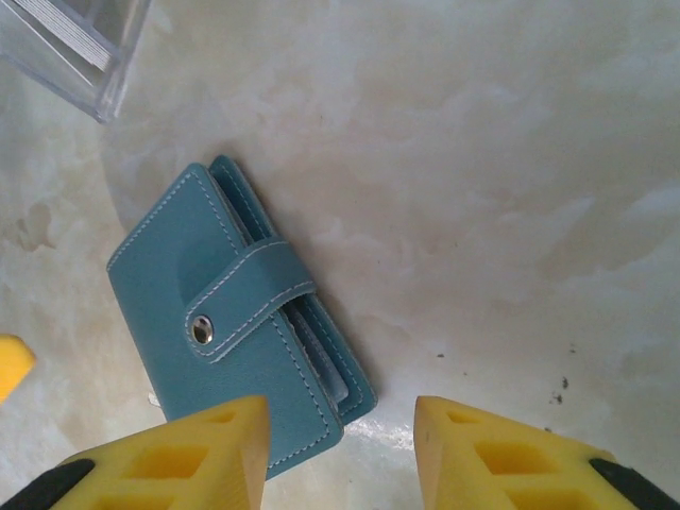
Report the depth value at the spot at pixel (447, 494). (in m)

0.069

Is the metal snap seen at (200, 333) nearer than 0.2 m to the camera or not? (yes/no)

yes

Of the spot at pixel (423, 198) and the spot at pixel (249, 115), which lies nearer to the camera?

spot at pixel (423, 198)

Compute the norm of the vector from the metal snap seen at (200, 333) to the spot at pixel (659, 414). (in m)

0.128

